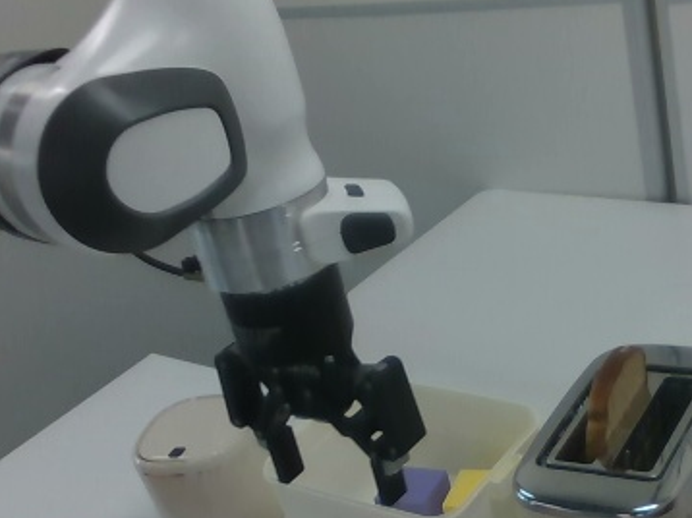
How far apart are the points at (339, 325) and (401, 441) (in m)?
0.081
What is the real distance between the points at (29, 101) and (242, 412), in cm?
27.5
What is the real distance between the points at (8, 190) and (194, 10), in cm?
13.2
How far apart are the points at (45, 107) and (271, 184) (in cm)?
13.1
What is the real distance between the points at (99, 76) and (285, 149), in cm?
11.4
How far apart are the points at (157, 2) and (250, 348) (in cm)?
20.9
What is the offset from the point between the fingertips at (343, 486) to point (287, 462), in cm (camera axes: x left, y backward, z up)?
4.0, -1.5, 1.5
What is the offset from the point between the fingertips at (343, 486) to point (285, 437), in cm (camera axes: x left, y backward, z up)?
4.1, -1.0, 3.3
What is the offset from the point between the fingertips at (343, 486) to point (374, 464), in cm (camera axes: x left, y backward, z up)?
-2.4, 5.0, 1.7
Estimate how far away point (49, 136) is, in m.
0.566
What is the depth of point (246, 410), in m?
0.804
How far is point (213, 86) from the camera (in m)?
0.609
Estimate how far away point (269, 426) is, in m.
0.792
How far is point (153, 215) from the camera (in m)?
0.591
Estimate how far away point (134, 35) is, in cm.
59.4
